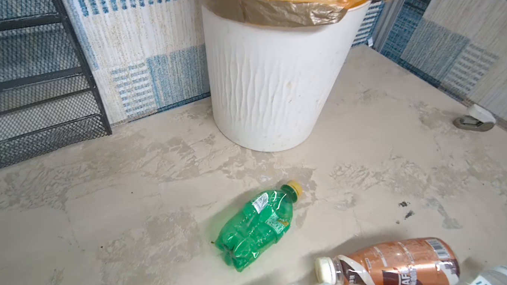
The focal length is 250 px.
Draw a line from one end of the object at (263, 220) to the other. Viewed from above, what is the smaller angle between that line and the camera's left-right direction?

43 deg.

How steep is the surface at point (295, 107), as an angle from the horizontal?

85 deg.

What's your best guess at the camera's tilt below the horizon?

46 deg.

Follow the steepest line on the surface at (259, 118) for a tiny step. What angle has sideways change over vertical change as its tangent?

5 deg.

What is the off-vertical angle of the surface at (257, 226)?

70 deg.

